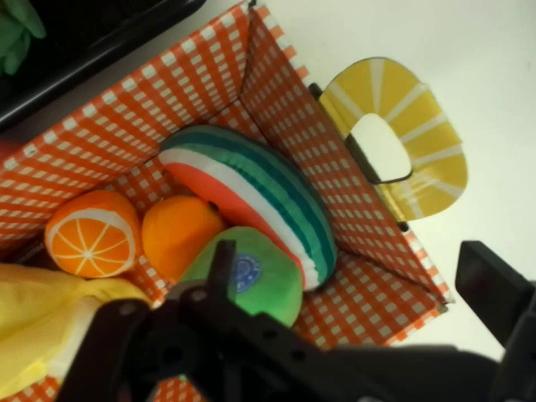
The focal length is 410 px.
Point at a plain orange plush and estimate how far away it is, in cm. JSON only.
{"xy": [182, 231], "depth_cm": 23.1}
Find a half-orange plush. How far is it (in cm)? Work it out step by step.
Pixel: (92, 237)
Endpoints: (44, 239), (140, 229)
Span in the image = sqrt((140 - 44)^2 + (239 - 229)^2) = 97 px
Real span: about 5.4 cm
Depth = focal length * real span / span in the image = 410 * 5.4 / 97 = 22.8 cm
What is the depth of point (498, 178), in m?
0.306
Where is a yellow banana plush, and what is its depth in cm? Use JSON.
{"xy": [1, 305], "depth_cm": 21.3}
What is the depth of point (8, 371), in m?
0.202
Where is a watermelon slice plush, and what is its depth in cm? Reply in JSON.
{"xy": [264, 196], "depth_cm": 21.8}
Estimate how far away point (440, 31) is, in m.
0.284
